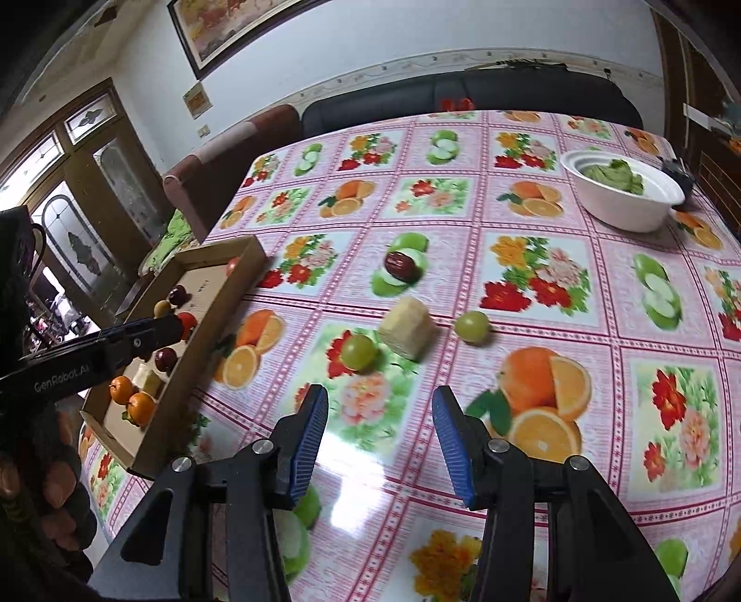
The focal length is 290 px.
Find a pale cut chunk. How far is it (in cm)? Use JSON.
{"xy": [408, 334], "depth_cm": 18.3}
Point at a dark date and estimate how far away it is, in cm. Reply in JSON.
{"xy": [401, 266], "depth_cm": 23.8}
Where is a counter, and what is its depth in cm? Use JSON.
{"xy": [602, 297], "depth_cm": 17.6}
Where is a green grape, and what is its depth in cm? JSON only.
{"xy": [358, 352], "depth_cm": 19.5}
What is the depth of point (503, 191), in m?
0.29
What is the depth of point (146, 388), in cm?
22.2
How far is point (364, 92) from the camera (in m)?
1.19
